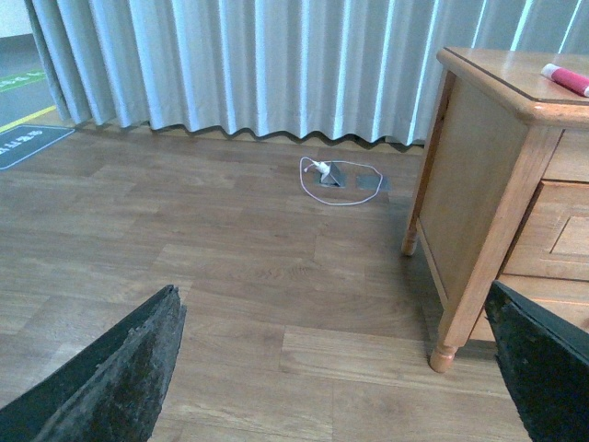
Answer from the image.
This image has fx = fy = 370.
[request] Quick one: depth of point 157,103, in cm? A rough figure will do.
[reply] 165 cm
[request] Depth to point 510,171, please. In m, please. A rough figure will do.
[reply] 0.46 m
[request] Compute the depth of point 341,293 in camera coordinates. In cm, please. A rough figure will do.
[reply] 89 cm
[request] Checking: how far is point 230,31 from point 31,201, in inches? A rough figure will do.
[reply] 38 in
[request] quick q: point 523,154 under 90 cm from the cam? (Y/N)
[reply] Y
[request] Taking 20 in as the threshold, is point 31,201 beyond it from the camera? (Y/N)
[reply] Y
